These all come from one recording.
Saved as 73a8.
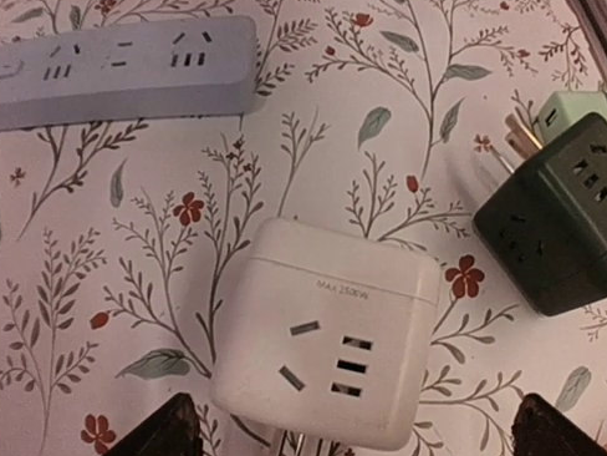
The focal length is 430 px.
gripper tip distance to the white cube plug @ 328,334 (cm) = 2.5
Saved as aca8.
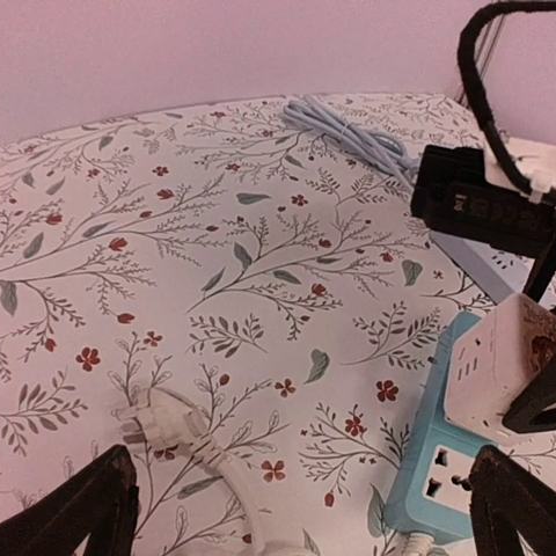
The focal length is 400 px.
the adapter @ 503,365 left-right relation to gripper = right
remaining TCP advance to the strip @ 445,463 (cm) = 7.0
